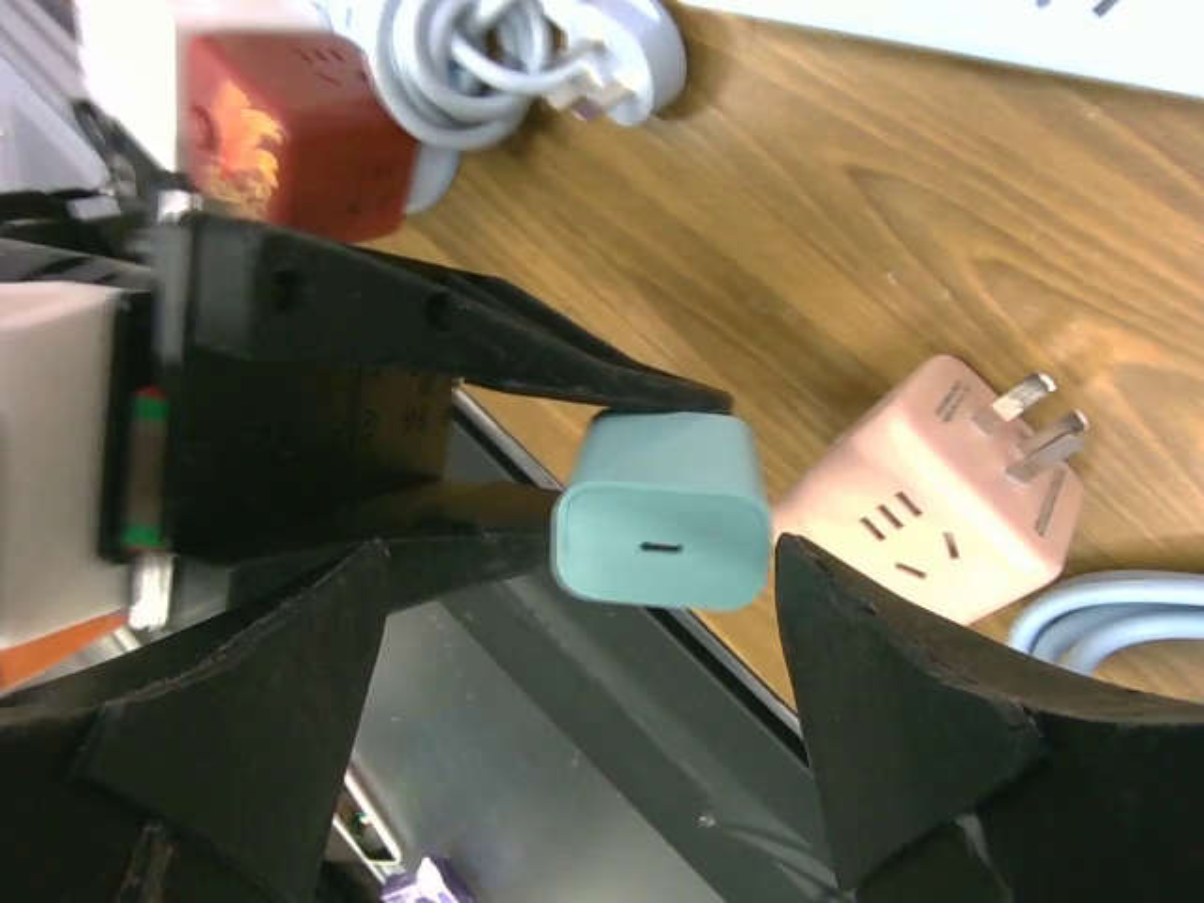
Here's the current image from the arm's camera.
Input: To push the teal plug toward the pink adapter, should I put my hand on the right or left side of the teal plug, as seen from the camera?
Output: Left.
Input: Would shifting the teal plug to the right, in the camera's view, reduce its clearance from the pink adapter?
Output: Yes.
